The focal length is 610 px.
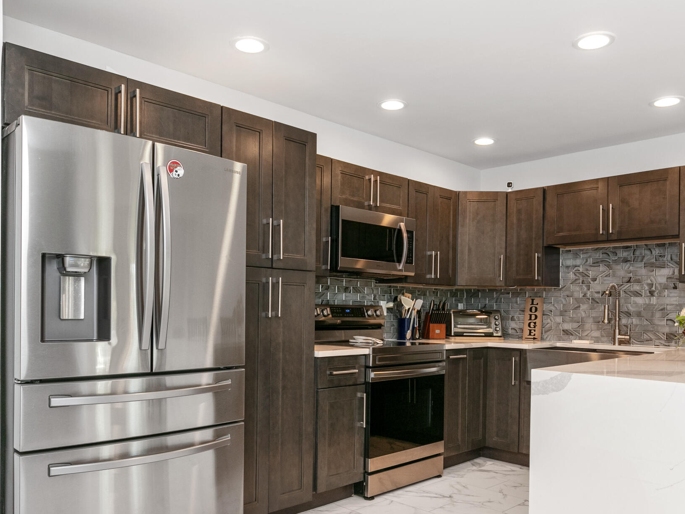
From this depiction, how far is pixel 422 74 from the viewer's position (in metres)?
3.41

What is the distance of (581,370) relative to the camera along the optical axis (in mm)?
2444

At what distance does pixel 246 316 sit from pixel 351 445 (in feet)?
3.64

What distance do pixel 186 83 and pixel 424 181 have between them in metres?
2.18

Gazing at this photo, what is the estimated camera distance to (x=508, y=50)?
3.06 m

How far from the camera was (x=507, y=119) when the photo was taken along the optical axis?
4132mm

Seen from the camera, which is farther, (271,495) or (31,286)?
(271,495)

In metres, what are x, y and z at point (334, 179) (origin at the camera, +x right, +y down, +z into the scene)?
(-0.04, -0.49, 4.05)

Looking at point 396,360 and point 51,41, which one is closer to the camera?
point 51,41

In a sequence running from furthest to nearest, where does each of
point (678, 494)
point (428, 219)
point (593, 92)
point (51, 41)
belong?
point (428, 219)
point (593, 92)
point (51, 41)
point (678, 494)

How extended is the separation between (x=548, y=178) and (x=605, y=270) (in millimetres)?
904

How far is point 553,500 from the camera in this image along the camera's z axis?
240 cm

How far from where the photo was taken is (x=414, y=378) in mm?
3948

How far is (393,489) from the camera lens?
377cm

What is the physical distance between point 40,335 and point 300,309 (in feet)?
4.59

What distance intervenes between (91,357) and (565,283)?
3828 mm

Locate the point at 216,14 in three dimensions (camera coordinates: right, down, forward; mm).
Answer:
(-541, -1037, 2771)

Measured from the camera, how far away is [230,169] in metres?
2.78

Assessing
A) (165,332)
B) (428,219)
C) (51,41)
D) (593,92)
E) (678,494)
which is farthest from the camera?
(428,219)

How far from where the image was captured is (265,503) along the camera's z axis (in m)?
3.10

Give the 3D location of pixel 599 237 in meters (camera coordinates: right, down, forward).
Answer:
(1.88, -0.13, 4.48)

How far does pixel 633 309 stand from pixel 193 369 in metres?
3.44

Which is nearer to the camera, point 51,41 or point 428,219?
point 51,41
